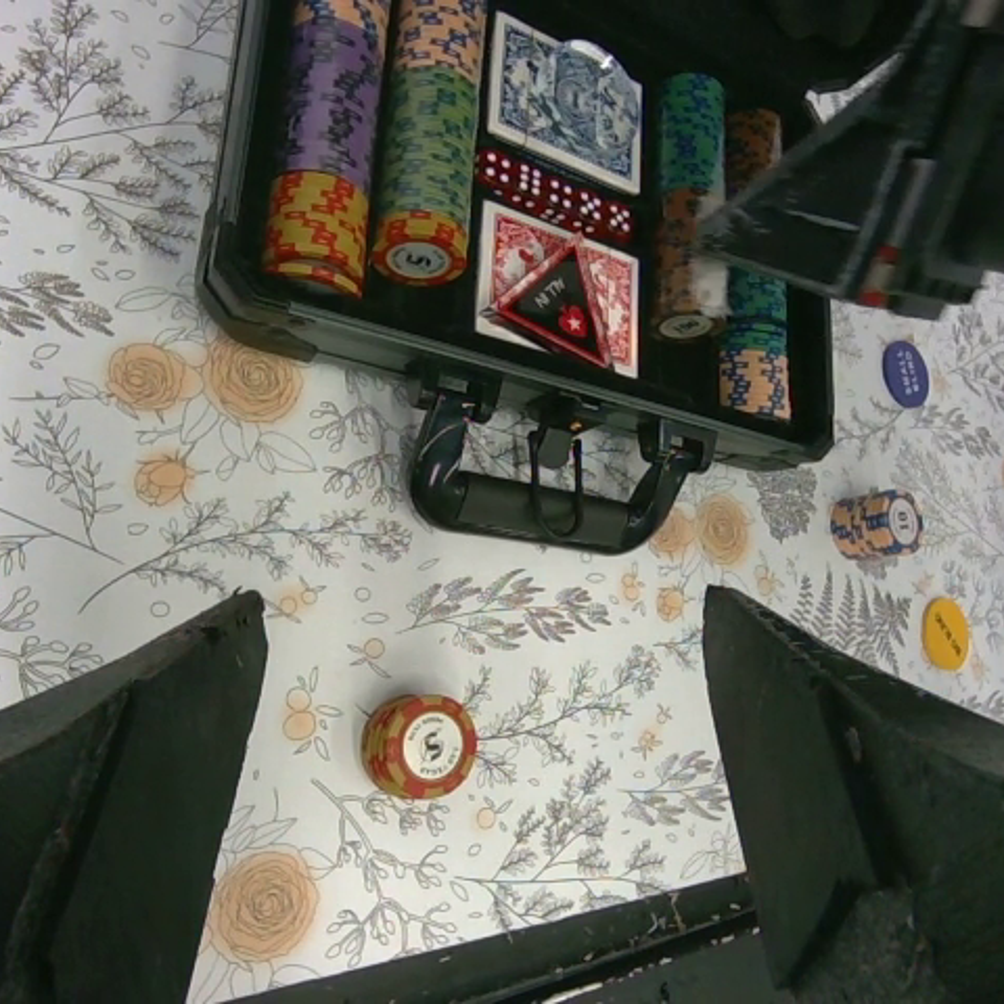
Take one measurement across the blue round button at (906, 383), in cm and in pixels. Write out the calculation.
True size ≈ 4.7 cm
Edge pixels: (906, 341), (906, 406)
Apparent size = 406 − 341 = 65 px
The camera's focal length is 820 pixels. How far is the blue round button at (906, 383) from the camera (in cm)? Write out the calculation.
Distance = focal length × true size ÷ apparent size = 820 × 4.7 ÷ 65 = 59.3 cm
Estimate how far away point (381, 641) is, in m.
0.340
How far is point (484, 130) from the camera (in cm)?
37.7
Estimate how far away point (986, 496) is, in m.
0.595
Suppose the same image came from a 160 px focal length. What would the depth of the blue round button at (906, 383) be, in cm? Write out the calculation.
Distance = focal length × true size ÷ apparent size = 160 × 4.7 ÷ 65 = 11.6 cm
